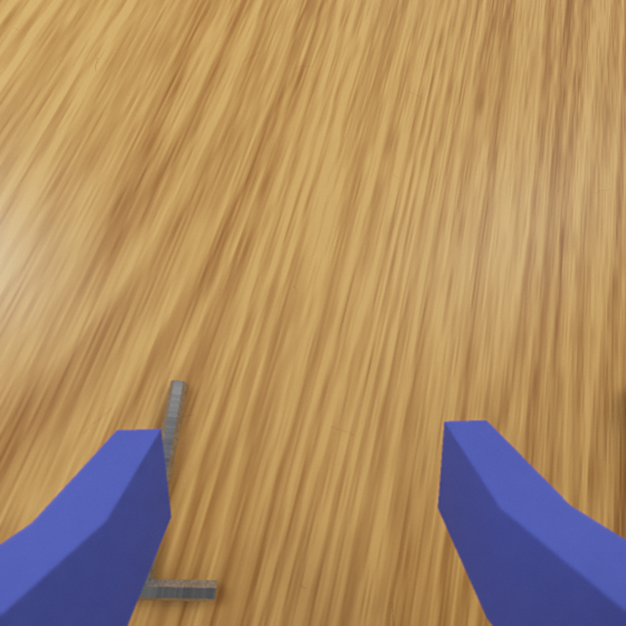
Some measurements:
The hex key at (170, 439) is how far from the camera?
Approx. 0.140 meters.
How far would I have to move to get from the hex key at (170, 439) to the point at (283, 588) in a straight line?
Approx. 0.061 meters.
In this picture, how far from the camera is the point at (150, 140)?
Approx. 0.174 meters.
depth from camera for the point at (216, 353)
Approx. 0.156 meters.
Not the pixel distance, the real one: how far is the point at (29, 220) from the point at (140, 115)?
Approx. 0.061 meters.
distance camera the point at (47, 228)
Approx. 0.155 meters.
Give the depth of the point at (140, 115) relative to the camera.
Approx. 0.176 meters.
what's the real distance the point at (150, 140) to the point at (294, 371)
Approx. 0.111 meters.
